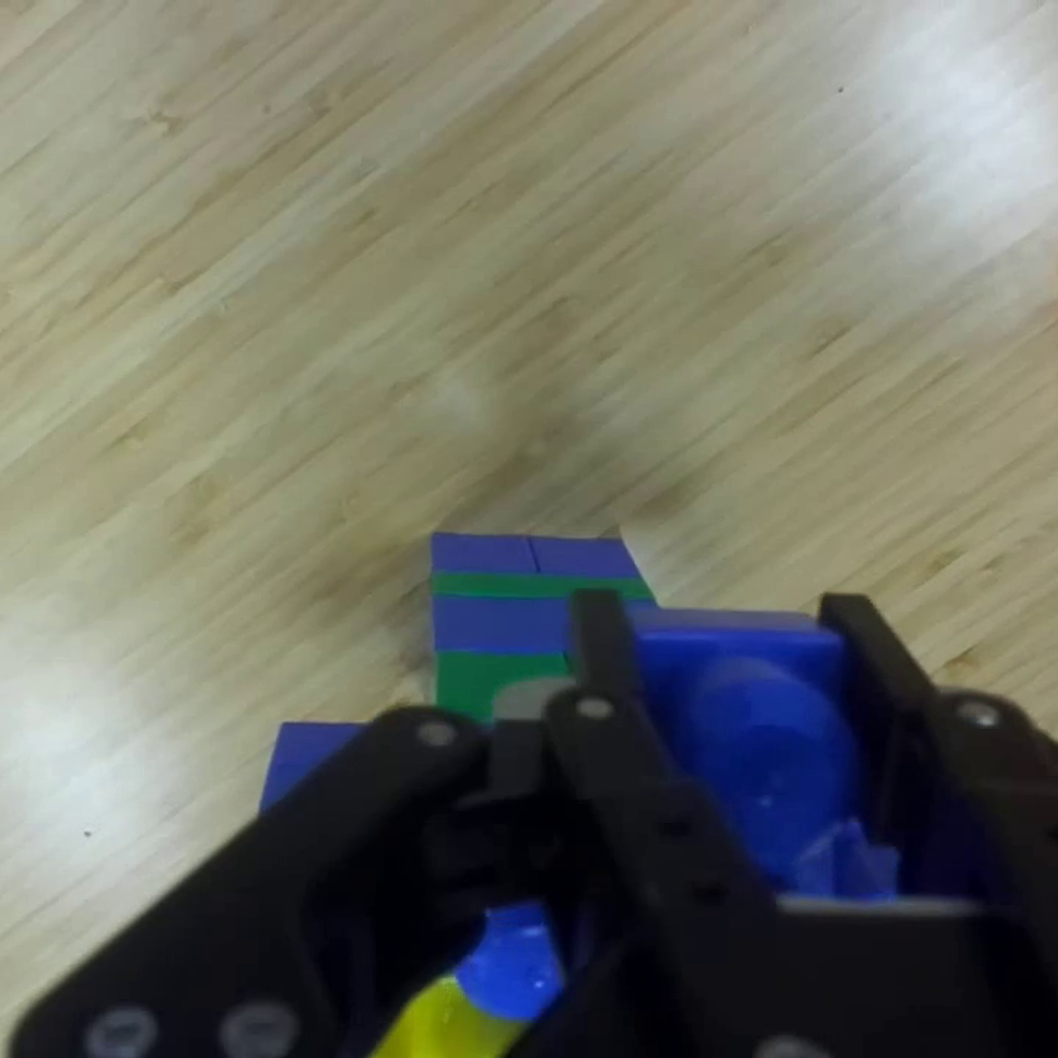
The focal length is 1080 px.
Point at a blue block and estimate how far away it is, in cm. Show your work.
Pixel: (465, 553)
Endpoints: (430, 552), (532, 554)
Span in pixels = sqrt((532 - 430)**2 + (554 - 552)**2) = 102 px
Actual span ~ 3.1 cm
Depth = focal length * actual span / span in pixels = 1080 * 3.1 / 102 = 32.8 cm
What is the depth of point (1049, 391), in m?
0.352
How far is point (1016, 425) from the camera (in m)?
0.354
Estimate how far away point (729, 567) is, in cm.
36.1
